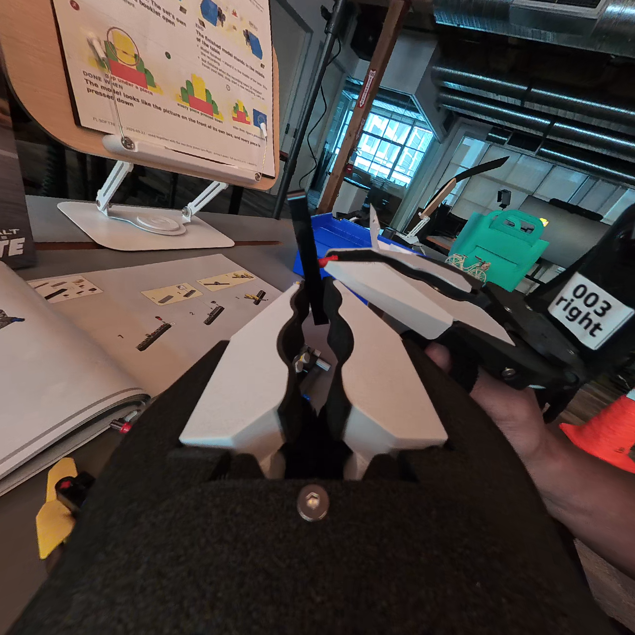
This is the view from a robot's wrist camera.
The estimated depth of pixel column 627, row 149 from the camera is 408.7 cm.
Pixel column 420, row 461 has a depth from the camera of 6.0 cm.
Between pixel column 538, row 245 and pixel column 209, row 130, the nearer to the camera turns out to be pixel column 209, row 130.
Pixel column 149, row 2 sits 29.4 cm from the camera.
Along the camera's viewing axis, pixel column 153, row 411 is 7.1 cm out.
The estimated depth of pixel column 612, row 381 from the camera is 320.4 cm.
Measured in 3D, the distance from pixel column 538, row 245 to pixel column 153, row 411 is 144.7 cm.
